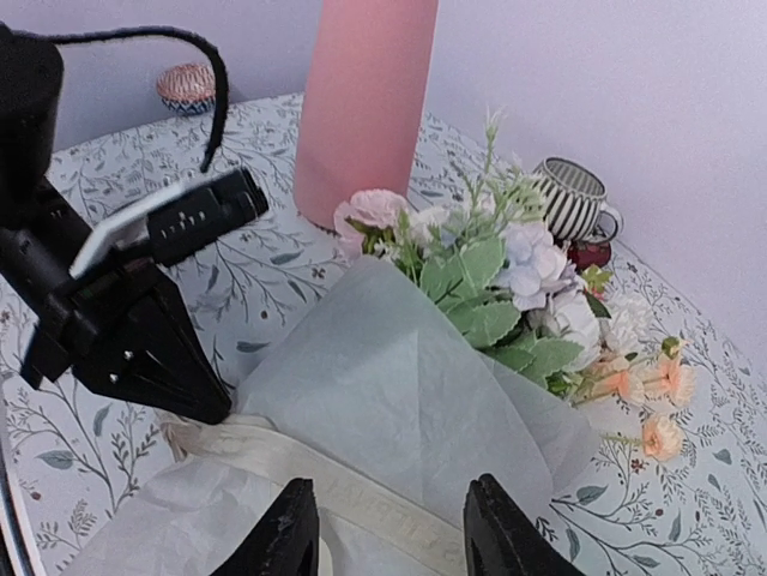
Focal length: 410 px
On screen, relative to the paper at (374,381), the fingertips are lower.
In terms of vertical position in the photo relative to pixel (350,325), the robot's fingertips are further down.
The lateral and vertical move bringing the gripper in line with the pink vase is 2 centimeters to the left and 10 centimeters up.
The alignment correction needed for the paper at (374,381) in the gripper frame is 1 centimeter to the left and 4 centimeters down.
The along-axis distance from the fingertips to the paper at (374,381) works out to 10 centimeters.
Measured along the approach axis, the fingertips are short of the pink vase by 28 centimeters.
